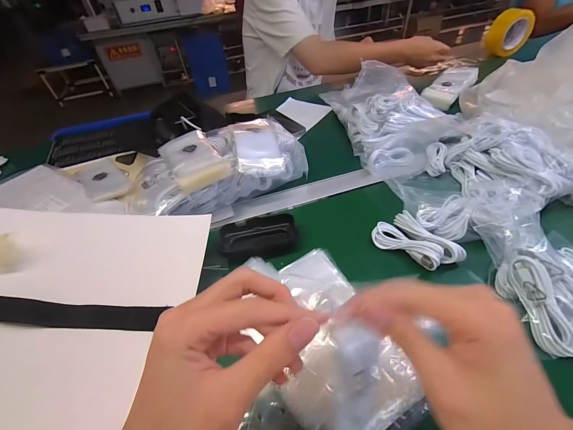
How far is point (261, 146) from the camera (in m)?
0.432
